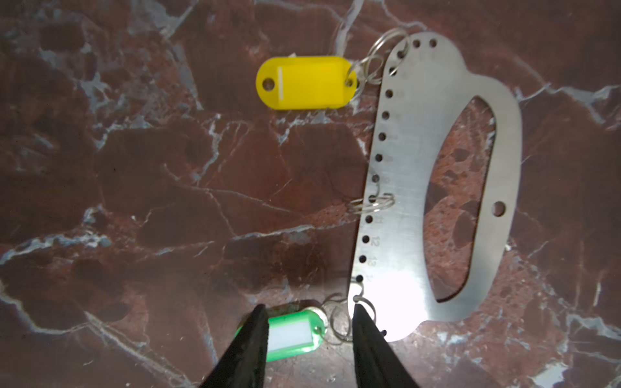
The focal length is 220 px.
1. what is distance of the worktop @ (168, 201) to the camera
Approximately 11.1 cm.
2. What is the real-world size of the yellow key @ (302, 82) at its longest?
I make the yellow key @ (302, 82) about 5.0 cm.
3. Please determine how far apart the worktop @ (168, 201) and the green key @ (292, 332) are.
I get 9.0 cm.
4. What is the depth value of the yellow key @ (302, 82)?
10.6 cm or so.
